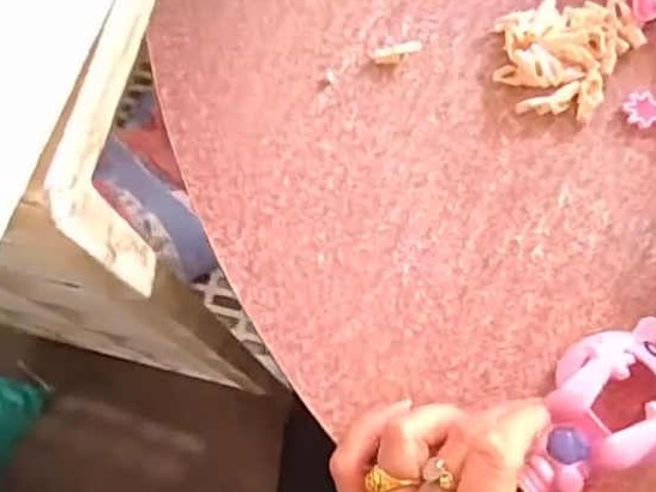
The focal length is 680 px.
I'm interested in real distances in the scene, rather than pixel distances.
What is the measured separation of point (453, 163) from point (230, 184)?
4.58 inches

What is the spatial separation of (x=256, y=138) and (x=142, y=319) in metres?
0.670

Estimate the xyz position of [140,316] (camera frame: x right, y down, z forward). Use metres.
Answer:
(-0.258, 0.097, 0.969)

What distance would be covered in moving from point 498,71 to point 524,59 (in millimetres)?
17

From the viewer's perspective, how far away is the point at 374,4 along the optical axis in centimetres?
38.1

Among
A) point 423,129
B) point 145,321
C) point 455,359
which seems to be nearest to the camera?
point 455,359

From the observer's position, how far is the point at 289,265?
0.338 metres

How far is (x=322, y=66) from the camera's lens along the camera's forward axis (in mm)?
370

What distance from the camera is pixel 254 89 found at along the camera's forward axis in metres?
0.367

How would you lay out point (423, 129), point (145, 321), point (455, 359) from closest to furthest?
point (455, 359), point (423, 129), point (145, 321)

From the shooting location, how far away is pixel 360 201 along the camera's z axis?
1.138 feet

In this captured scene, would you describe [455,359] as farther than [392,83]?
No

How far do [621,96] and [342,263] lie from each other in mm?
182

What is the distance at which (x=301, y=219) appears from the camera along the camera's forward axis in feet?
1.131

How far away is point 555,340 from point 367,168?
128 mm

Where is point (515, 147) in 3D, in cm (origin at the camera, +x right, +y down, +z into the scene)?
(10.0, -5.3, 35.4)

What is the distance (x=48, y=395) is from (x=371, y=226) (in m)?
0.856

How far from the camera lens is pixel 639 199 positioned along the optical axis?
34.3 centimetres

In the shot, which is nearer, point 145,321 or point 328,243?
point 328,243

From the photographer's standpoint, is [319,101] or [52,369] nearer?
[319,101]

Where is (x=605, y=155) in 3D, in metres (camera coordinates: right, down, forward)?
(0.149, -0.049, 0.353)

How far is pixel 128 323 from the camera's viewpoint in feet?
3.160

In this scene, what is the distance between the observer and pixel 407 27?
1.234 ft
